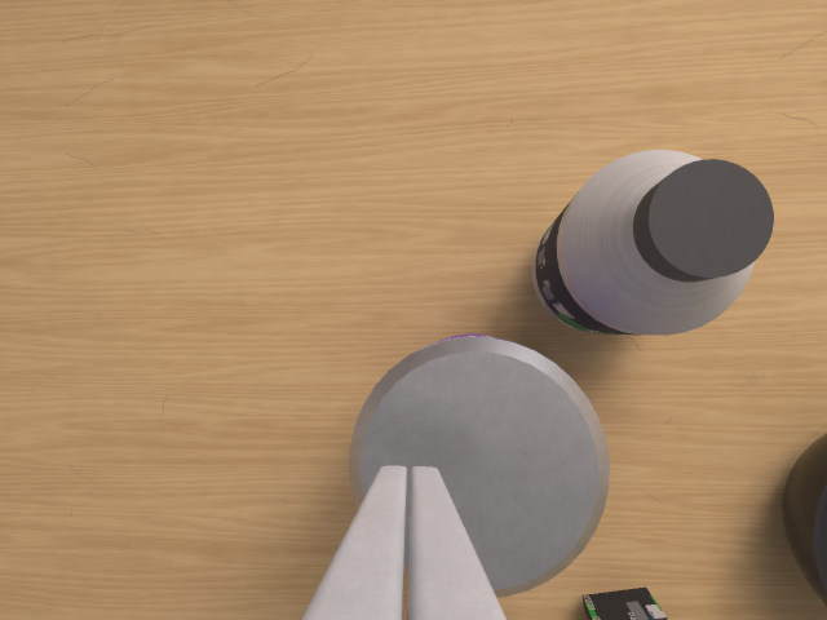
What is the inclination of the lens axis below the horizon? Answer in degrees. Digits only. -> 84
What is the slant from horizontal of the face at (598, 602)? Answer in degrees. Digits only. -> 90
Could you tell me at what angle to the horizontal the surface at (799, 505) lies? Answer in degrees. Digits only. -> 83
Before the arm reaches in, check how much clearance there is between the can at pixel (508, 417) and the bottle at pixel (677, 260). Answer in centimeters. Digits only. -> 2.2
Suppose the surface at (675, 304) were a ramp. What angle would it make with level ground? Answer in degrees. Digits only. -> 55
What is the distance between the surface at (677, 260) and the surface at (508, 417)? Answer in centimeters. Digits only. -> 6.0
